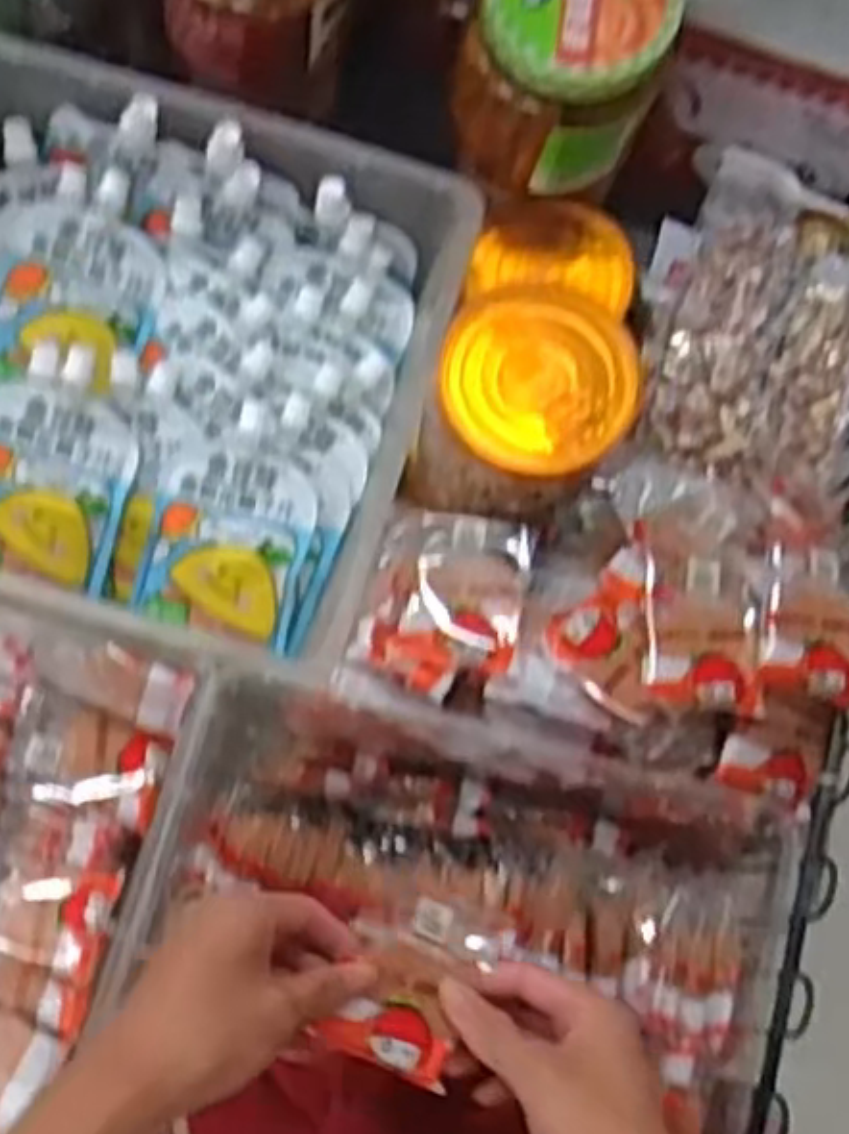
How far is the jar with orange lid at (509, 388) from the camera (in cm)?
64.7
